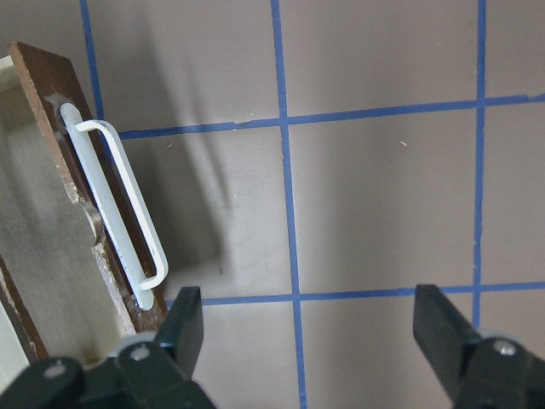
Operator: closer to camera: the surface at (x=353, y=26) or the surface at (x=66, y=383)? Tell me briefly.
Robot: The surface at (x=66, y=383), I think.
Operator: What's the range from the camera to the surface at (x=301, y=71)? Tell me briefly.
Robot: Around 48.7 centimeters.
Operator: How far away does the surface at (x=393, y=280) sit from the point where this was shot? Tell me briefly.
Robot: Close to 53.1 centimeters.
